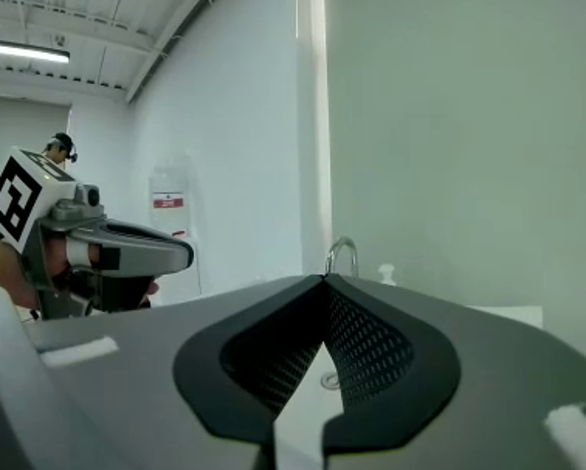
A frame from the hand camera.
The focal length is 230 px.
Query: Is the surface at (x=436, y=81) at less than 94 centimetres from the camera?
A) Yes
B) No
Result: A) Yes
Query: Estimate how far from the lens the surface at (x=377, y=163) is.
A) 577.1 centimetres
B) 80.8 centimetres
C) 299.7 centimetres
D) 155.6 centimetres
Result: B) 80.8 centimetres
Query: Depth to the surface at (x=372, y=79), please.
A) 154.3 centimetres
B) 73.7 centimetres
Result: B) 73.7 centimetres
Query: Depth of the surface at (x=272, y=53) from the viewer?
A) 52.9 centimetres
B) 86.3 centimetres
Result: B) 86.3 centimetres
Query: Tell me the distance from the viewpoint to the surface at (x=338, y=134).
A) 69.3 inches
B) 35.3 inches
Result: B) 35.3 inches
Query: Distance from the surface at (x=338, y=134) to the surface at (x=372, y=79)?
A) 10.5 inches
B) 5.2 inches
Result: A) 10.5 inches
